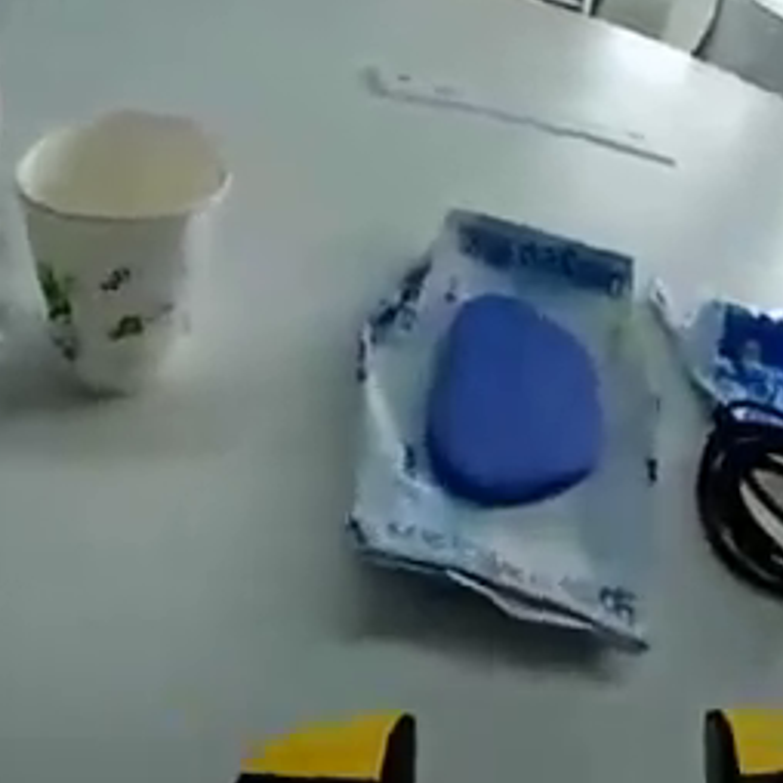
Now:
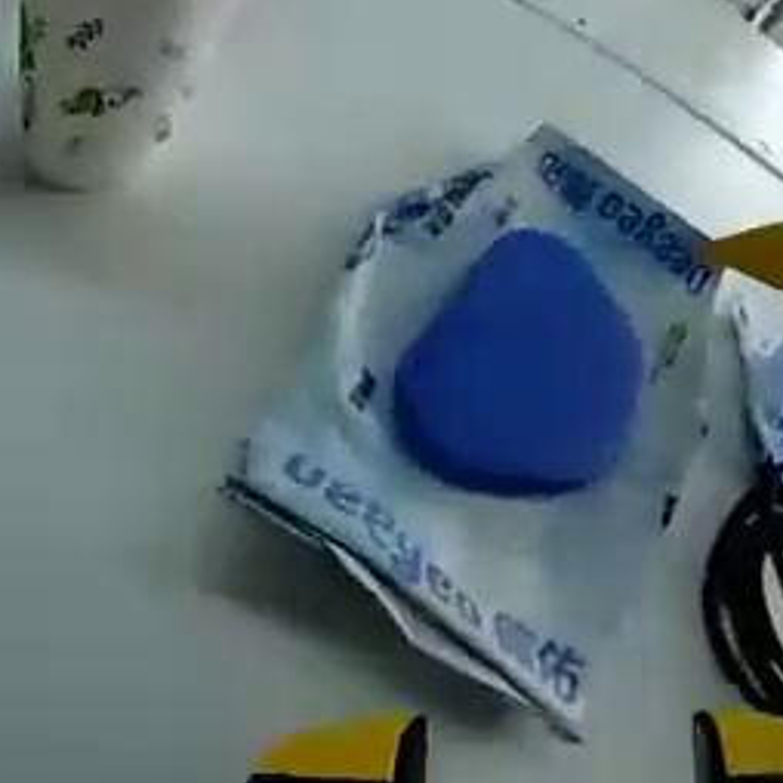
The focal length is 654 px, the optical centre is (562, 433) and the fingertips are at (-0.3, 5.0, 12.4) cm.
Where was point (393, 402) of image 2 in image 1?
[430, 463]
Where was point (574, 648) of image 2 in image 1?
[623, 588]
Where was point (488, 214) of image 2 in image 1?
[440, 298]
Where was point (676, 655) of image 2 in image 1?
[695, 570]
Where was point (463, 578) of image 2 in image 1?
[528, 564]
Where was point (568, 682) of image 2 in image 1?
[626, 612]
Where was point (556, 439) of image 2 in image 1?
[554, 446]
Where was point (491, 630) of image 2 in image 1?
[561, 591]
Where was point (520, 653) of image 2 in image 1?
[587, 600]
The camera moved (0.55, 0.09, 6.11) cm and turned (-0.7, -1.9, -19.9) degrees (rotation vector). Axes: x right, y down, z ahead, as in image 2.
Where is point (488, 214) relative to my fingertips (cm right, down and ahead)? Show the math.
Same point in image 1: (440, 298)
Lens distortion: too large to triangulate
Depth ~ 21.8 cm
Right of the camera ~ -2.6 cm
Down from the camera ~ -7.6 cm
From the fingertips = (right, down, depth) - fingertips = (-2.6, -7.6, 21.8) - (-0.3, 5.0, 12.4) = (-2.3, -12.6, 9.4) cm
Between the fingers? no
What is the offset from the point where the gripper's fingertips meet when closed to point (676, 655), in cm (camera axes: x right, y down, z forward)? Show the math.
Same point in image 1: (695, 570)
Lens distortion: small
Without the rotation = (695, 570) rotated by (0.7, 1.9, 19.9) degrees = (663, 604)
Disparity in y = 604 - 655 = -51 px
Pixels from centre = 604 - 433 = 171 px
Depth = (focal length * move down - pixels from centre * move ahead) / disparity = (654 * 0.09 - 171 * 6.11) / (-51) = (58.86 - 1044.81) / (-51) = -985.95 / (-51) = 19.3 cm
Right of the camera ~ 3.5 cm
Down from the camera ~ 6.9 cm
From the fingertips = (right, down, depth) - fingertips = (3.5, 6.9, 19.3) - (-0.3, 5.0, 12.4) = (3.8, 1.9, 6.9) cm
Between the fingers? no
